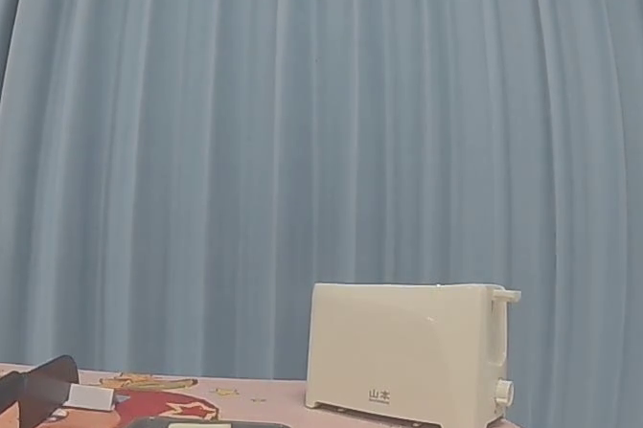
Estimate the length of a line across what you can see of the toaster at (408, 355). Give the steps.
Real size ~ 23.3 cm
Edges: (308, 349), (506, 362)
Size in pixels = sqrt((506 - 308)**2 + (362 - 349)**2) = 198 px
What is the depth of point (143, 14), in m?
1.318
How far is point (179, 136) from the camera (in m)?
1.316
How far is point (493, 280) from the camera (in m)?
1.279
